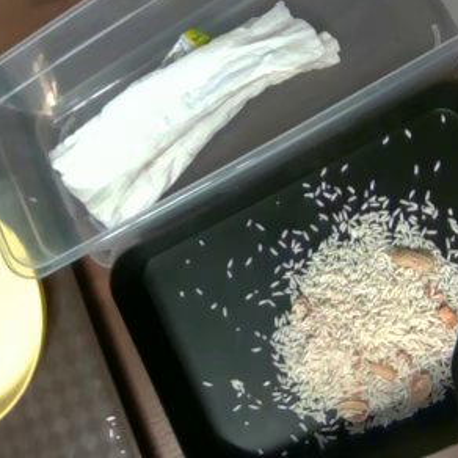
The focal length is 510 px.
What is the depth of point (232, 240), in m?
0.36
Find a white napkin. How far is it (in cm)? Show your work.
Pixel: (123, 159)
Edges: (75, 195), (303, 20)
Span in the image = √((303 - 75)² + (195 - 20)²) = 287 px
Actual span ≈ 19.5 cm
Depth = focal length × actual span / span in the image = 510 × 19.5 / 287 = 34.7 cm
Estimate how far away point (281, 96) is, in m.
0.36
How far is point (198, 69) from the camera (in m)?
0.34
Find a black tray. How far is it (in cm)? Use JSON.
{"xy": [195, 348], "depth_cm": 36.4}
